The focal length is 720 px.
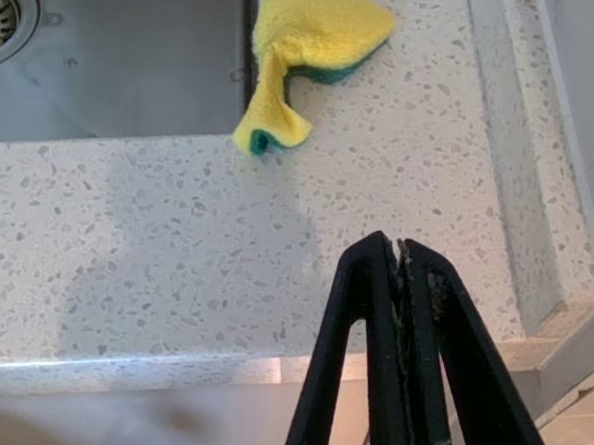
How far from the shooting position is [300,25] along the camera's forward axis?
33.6 cm

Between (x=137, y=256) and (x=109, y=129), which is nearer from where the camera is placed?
(x=137, y=256)

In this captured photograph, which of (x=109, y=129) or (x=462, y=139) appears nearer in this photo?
(x=462, y=139)

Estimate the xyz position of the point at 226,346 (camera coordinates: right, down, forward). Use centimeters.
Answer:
(-2.8, 5.0, 28.5)

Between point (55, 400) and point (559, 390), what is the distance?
8.97 inches

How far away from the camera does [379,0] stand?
36.9 cm

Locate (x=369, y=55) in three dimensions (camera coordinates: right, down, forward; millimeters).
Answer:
(35, -79, 349)

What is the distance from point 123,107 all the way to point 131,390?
33.7 centimetres

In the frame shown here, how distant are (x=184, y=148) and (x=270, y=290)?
3.14 inches

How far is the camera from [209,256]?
302 millimetres

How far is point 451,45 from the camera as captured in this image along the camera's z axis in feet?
1.163

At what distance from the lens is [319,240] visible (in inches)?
12.00

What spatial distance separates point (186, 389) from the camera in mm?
319

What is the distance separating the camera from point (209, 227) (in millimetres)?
309

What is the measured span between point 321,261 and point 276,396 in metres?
0.076

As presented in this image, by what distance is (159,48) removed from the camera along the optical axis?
625mm
